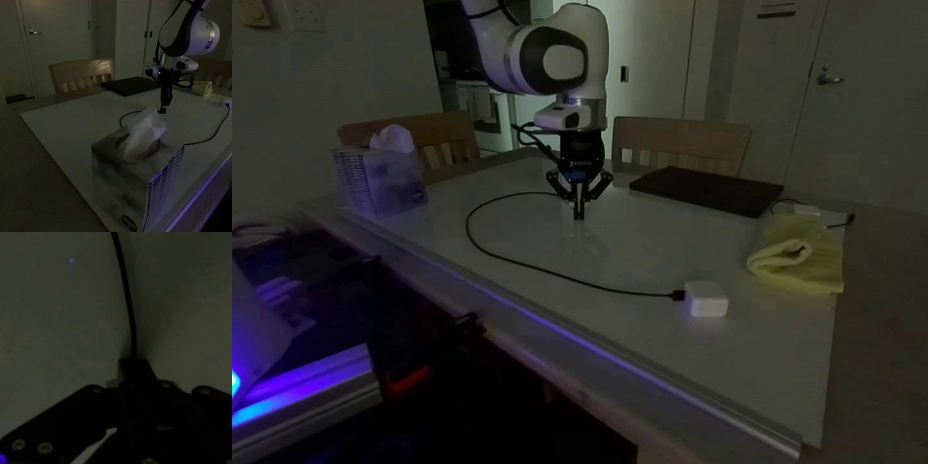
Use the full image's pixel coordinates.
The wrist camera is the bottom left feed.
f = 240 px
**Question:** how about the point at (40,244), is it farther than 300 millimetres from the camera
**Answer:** No.

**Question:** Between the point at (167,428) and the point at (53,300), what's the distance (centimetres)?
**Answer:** About 11.1 centimetres, straight-line.

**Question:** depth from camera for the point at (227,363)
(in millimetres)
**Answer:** About 188 millimetres from the camera.

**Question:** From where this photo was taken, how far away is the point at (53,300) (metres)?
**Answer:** Estimated at 0.162 metres.

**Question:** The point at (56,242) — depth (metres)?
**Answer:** It's about 0.150 metres away.

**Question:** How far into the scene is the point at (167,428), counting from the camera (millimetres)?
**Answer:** Approximately 102 millimetres.

